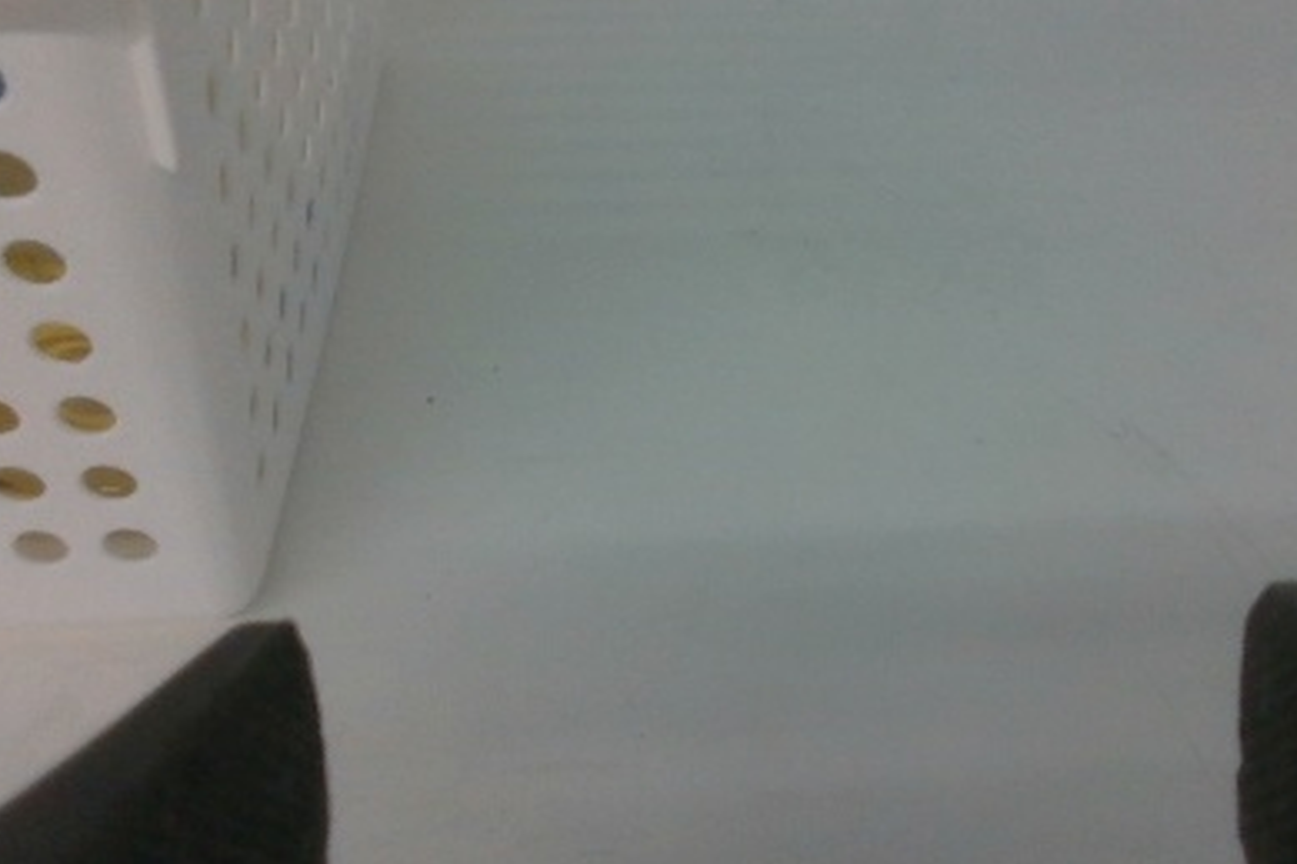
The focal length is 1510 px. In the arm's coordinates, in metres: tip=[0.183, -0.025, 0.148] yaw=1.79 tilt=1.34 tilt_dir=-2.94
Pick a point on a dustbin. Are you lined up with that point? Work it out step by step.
Dustbin: pixel (51, 221)
Where the gripper would land if lowered vertically: below the image
Gap right in the image ≈ -0.107 m
Gap up in the image ≈ 0.115 m
Image right, in the arm's axes = (cos(yaw), sin(yaw)) = (cos(1.79), sin(1.79)) = (-0.217, 0.976)
Image up, in the arm's axes = (-sin(yaw), cos(yaw)) = (-0.976, -0.217)
Move = gap right · image right + gap up · image up = -0.107 · (-0.217, 0.976) + 0.115 · (-0.976, -0.217) = (-0.089, -0.129) m
Goal = tip + move = (0.183, -0.025) + (-0.089, -0.129) = (0.094, -0.154) m
Distance to move = √((-0.089)² + (-0.129)²) = 0.157 m
Lined up (within 0.02 m)? 0.157 ≥ 0.02, so no
